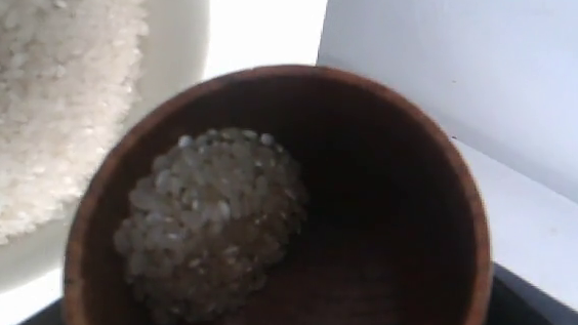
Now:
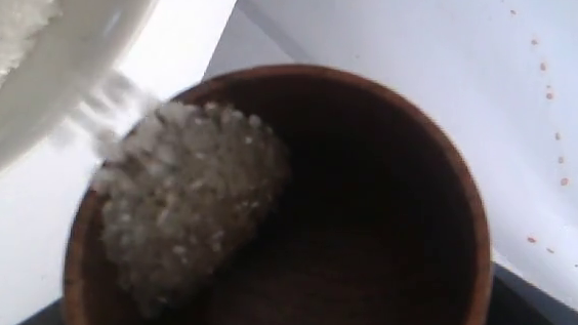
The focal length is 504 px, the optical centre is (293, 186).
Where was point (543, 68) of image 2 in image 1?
out of view
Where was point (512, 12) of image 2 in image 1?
out of view
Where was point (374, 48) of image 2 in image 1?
[474, 70]
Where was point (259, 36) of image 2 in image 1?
hidden
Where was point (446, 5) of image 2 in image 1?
[539, 7]
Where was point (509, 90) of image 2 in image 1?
out of view
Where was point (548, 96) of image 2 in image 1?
out of view
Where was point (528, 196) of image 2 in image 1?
out of view
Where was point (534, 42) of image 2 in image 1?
out of view
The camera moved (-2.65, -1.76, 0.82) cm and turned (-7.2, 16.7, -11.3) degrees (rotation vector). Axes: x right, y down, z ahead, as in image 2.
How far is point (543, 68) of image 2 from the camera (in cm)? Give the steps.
Match in image 1: out of view, so can't triangulate
Depth ≈ 48.3 cm
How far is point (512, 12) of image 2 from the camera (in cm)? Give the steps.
Match in image 1: out of view, so can't triangulate
Depth ≈ 47.0 cm
